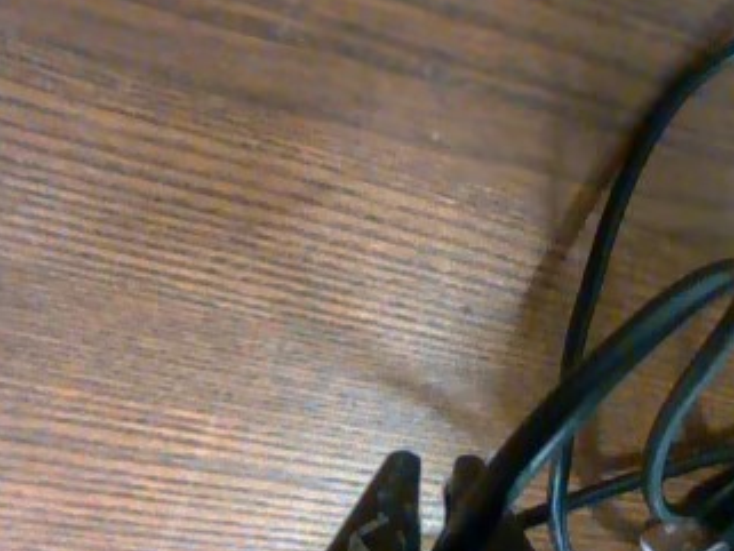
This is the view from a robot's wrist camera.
1. Which is farther away in this picture, the surface at column 380, row 35 or the surface at column 641, row 270?
[a] the surface at column 380, row 35
[b] the surface at column 641, row 270
b
2. Which of these two is further from the camera: the surface at column 440, row 346, the surface at column 122, row 131?
[a] the surface at column 122, row 131
[b] the surface at column 440, row 346
b
3. What depth would a depth sensor at the camera report for the surface at column 389, row 24?
[a] 11.6 centimetres
[b] 20.0 centimetres
a
4. How far is the surface at column 204, row 122 from me, looking through this camera?
[a] 24.9 centimetres
[b] 5.4 centimetres
[c] 11.5 centimetres
[d] 2.5 centimetres
c
5. Quick one: depth of the surface at column 346, row 177?
[a] 26.2 centimetres
[b] 56.2 centimetres
[c] 12.2 centimetres
c
6. Kindly provide the distance between the surface at column 389, row 24 and the surface at column 204, row 122.
[a] 3.3 centimetres
[b] 2.0 centimetres
a
